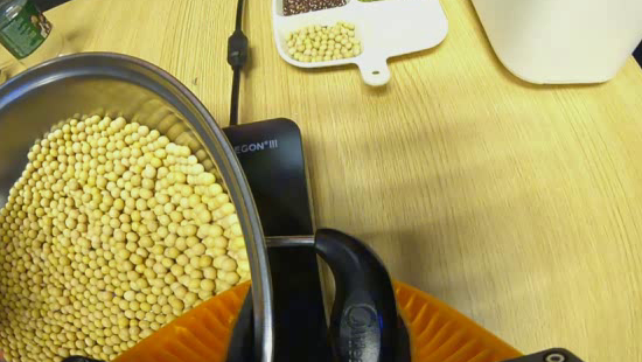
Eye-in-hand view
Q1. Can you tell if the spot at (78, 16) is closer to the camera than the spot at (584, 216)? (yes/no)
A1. no

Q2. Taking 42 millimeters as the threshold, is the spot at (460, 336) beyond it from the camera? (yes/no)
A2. yes

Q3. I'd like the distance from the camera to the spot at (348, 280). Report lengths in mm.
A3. 129 millimeters

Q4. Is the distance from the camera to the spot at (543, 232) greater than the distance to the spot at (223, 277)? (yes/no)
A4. yes

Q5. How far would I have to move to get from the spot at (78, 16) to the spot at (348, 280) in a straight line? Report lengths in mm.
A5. 544 millimeters

